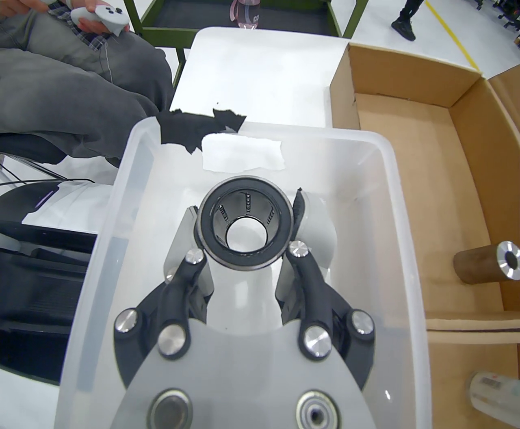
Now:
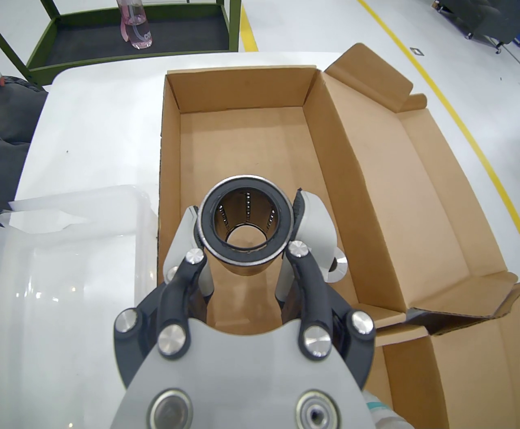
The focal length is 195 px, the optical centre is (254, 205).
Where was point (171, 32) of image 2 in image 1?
[275, 20]
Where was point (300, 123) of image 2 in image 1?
[448, 124]
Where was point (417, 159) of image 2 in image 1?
out of view
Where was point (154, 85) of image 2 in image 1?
[302, 59]
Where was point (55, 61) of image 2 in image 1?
[163, 25]
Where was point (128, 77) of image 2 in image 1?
[275, 47]
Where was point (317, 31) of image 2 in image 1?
[396, 45]
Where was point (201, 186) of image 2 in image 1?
hidden
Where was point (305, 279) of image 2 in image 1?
on the gripper
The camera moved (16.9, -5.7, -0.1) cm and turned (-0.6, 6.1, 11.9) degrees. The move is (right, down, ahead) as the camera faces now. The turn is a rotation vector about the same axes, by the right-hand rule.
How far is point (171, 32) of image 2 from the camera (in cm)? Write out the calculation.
Same point in image 1: (275, 20)
Lens distortion: too large to triangulate
Estimated depth ≈ 68.3 cm
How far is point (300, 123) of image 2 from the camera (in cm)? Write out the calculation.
Same point in image 1: (448, 124)
Lens distortion: too large to triangulate
Estimated depth ≈ 31.3 cm
